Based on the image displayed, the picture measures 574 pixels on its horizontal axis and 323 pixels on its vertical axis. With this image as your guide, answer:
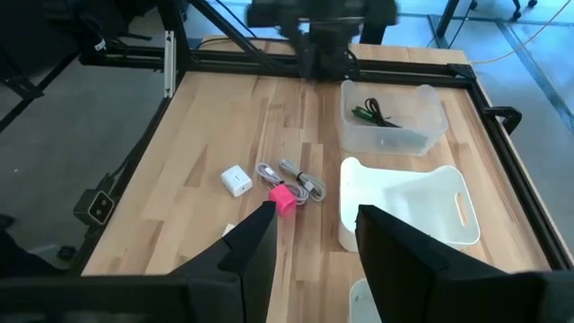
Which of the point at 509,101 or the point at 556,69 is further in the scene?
the point at 556,69

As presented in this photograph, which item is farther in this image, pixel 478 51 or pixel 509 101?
pixel 478 51

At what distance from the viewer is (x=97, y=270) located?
431 mm

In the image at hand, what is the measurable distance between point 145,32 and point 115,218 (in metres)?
2.669

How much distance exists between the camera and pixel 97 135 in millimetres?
1752

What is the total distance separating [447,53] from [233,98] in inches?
24.27

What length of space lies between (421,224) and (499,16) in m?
3.515

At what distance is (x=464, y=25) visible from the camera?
2.829 meters

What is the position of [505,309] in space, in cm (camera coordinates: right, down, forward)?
(3.0, 2.1, 4.0)

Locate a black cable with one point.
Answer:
(380, 119)

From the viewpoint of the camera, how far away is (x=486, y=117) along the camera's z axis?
64.9cm

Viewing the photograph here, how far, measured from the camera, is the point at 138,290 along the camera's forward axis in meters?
0.035

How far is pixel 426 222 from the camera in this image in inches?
19.24

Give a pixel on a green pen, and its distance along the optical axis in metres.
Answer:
[361,112], 0.642 metres

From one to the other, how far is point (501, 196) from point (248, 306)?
614 mm

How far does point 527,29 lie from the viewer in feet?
9.194

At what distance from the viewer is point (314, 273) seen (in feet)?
1.438

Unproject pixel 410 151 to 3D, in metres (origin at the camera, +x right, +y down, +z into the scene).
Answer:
(0.238, -0.022, 0.586)

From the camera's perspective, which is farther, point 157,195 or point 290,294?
point 157,195
